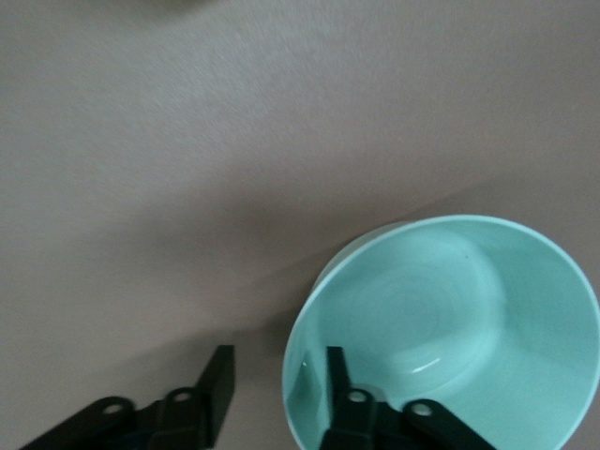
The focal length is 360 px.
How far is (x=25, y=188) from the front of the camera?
14.3cm

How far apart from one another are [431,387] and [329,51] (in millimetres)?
154

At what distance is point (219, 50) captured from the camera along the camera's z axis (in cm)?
13.5

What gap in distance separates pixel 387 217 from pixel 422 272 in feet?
0.092

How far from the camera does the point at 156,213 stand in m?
0.149

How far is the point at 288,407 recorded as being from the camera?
13.2 cm

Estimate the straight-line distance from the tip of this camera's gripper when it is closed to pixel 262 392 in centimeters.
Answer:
2.1

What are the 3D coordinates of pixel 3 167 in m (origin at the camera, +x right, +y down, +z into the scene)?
(-0.117, -0.024, 0.140)

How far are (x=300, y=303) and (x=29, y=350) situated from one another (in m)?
0.123

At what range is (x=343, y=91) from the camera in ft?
0.463

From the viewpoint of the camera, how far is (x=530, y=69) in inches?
5.65

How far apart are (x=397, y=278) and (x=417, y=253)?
0.014 metres

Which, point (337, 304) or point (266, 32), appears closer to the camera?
point (266, 32)

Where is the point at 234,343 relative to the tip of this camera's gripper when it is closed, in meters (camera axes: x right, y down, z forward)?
(-0.021, -0.010, 0.002)

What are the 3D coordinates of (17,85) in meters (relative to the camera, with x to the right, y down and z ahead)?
(-0.106, -0.053, 0.133)

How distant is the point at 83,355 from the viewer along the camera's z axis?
0.535ft

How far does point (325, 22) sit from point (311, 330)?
124 mm

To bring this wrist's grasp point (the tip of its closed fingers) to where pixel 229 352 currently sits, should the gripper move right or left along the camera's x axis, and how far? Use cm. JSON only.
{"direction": "left", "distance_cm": 2.1}

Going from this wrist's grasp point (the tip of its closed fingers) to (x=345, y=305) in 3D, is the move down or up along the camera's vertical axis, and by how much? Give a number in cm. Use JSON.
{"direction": "up", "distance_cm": 2.9}

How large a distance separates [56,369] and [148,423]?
0.283 feet

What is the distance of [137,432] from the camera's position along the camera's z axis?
0.106 m

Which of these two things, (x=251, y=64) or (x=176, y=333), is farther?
(x=176, y=333)

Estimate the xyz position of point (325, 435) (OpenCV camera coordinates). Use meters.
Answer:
(0.006, 0.052, 0.091)

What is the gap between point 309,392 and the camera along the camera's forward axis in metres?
0.146
